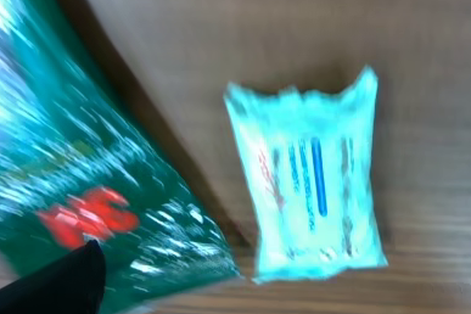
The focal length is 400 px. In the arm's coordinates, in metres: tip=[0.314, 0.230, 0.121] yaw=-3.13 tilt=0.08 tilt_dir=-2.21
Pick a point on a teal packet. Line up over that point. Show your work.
Teal packet: pixel (302, 133)
Where the gripper would land: (285, 111)
Gap right in the image ~ 0.009 m
Gap up in the image ~ -0.009 m
Image right, in the arm's axes = (cos(yaw), sin(yaw)) = (cos(-3.13), sin(-3.13)) = (-1.000, -0.012)
Image up, in the arm's axes = (-sin(yaw), cos(yaw)) = (0.012, -1.000)
Move = gap right * image right + gap up * image up = 0.009 * (-1.000, -0.012) + (-0.009) * (0.012, -1.000) = (-0.009, 0.009) m
Goal = tip + move = (0.314, 0.230) + (-0.009, 0.009) = (0.305, 0.239) m
Length of the move = sqrt((-0.009)**2 + 0.009**2) = 0.013 m
Lined up to begin with (within 0.02 m)? 0.013 < 0.02, so yes
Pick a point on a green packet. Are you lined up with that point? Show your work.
Green packet: pixel (45, 163)
Where the gripper would land: (285, 111)
Gap right in the image ~ -0.131 m
Gap up in the image ~ -0.032 m
Image right, in the arm's axes = (cos(yaw), sin(yaw)) = (cos(-3.13), sin(-3.13)) = (-1.000, -0.012)
Image up, in the arm's axes = (-sin(yaw), cos(yaw)) = (0.012, -1.000)
Move = gap right * image right + gap up * image up = -0.131 * (-1.000, -0.012) + (-0.032) * (0.012, -1.000) = (0.131, 0.034) m
Goal = tip + move = (0.314, 0.230) + (0.131, 0.034) = (0.445, 0.264) m
Length of the move = sqrt(0.131**2 + 0.034**2) = 0.135 m
Lined up (within 0.02 m)? 0.135 >= 0.02, so no
